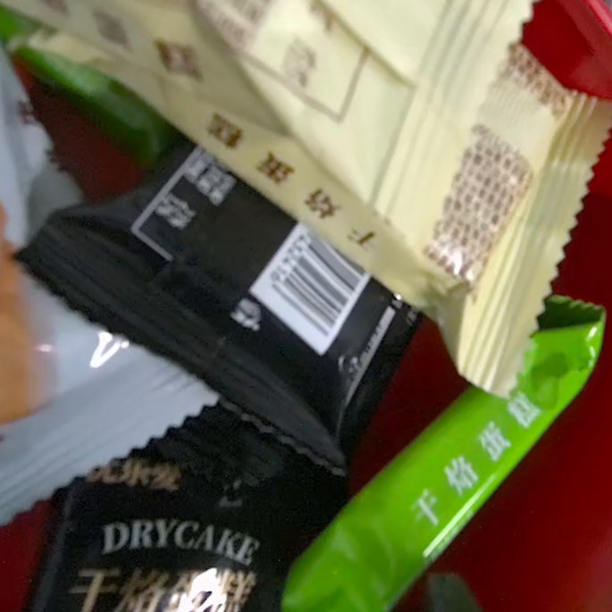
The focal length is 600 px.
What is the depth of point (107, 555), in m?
0.097
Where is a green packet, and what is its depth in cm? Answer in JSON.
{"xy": [401, 519], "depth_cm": 9.4}
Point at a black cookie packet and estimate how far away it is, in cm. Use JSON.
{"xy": [188, 266], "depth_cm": 8.5}
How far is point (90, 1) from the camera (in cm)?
6.0
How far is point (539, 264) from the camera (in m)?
0.098
